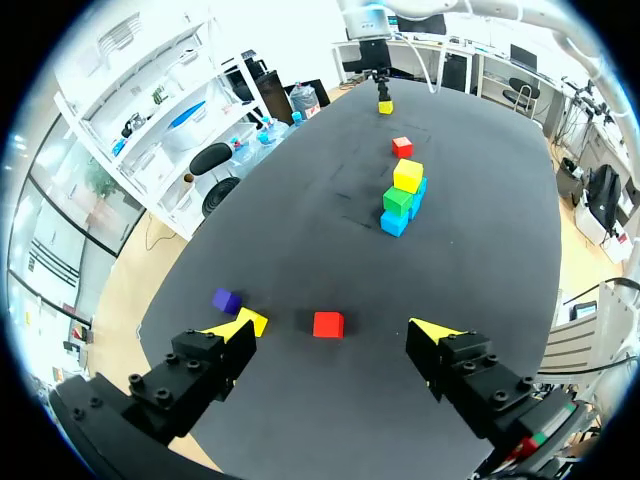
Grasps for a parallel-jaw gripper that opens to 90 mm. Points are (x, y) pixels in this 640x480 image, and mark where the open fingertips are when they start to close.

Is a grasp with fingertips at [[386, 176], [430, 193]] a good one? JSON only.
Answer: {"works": true}

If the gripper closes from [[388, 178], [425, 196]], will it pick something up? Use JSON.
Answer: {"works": true}

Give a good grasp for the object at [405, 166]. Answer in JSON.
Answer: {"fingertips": [[391, 176], [426, 192]]}

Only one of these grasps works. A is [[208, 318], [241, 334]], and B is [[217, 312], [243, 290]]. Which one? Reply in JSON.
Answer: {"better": "B", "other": "misses"}

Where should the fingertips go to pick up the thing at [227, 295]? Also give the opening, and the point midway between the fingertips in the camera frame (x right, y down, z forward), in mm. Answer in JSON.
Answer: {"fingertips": [[225, 325], [235, 282]], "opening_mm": 73, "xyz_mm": [-158, 94, 300]}

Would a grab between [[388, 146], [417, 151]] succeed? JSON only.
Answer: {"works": true}

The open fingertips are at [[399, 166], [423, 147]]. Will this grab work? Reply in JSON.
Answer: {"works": false, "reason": "slips"}

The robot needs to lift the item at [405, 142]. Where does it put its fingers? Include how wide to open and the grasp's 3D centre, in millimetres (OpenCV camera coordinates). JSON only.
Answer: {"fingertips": [[388, 160], [412, 142]], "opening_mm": 84, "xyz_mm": [143, -189, 376]}

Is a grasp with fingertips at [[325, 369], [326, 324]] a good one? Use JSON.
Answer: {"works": false, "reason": "finger_hits_object"}

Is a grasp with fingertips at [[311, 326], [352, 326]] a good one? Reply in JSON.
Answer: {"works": true}

